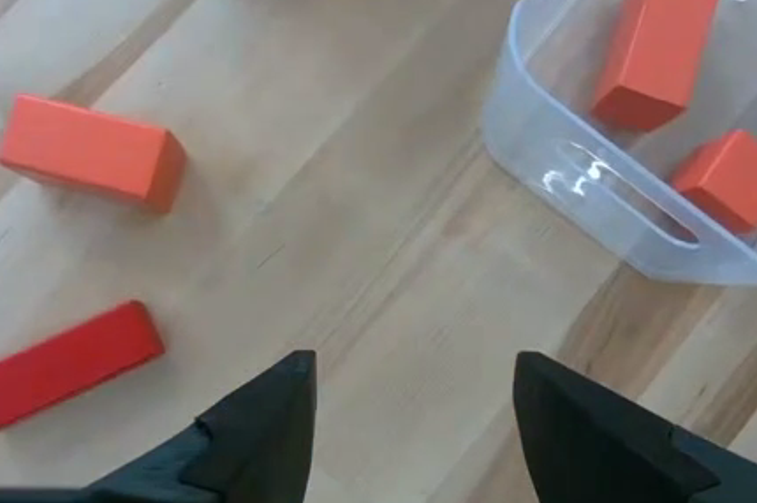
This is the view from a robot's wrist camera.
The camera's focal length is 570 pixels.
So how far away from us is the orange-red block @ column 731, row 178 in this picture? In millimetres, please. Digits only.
225
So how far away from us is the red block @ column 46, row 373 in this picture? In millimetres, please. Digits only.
225
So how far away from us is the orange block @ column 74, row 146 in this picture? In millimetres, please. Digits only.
220
